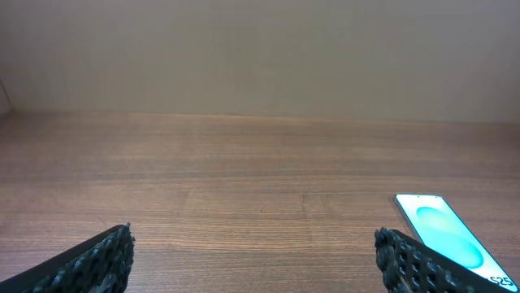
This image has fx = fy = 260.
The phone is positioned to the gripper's right.
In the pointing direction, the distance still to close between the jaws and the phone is 183 millimeters.
